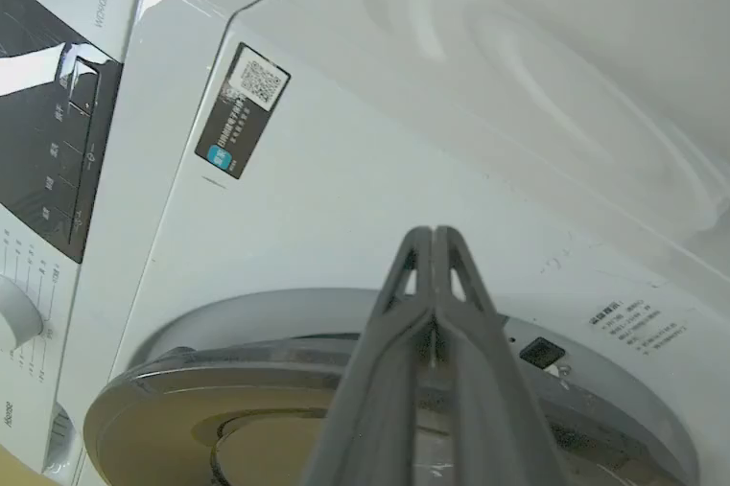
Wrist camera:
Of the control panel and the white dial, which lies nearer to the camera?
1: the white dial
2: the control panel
2: the control panel

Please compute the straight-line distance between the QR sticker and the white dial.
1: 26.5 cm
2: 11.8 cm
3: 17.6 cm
1: 26.5 cm

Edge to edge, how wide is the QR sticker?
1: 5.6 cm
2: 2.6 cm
2: 2.6 cm

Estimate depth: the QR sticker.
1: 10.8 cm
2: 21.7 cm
2: 21.7 cm

